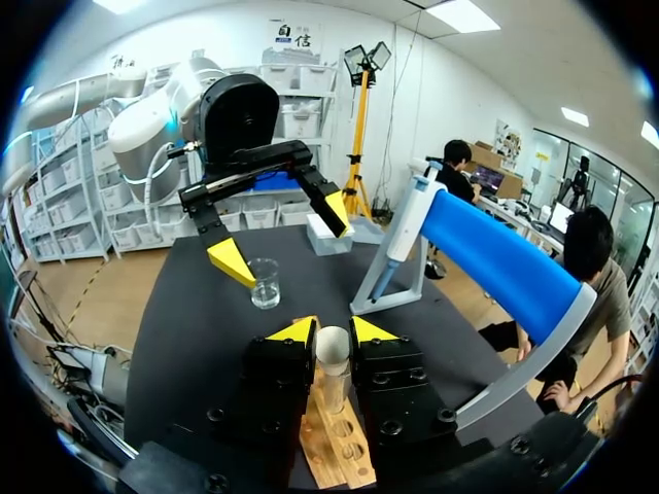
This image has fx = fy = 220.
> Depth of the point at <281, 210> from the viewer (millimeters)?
It's roughly 2021 millimeters from the lens.
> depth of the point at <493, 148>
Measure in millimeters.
The depth is 2897 millimeters.
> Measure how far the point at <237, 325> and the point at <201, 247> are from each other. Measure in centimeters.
It's about 32.7 centimeters.
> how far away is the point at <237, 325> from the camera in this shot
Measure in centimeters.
It's about 35.7 centimeters away.
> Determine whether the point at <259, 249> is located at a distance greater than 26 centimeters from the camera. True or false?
True
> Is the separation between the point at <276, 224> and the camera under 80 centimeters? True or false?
False
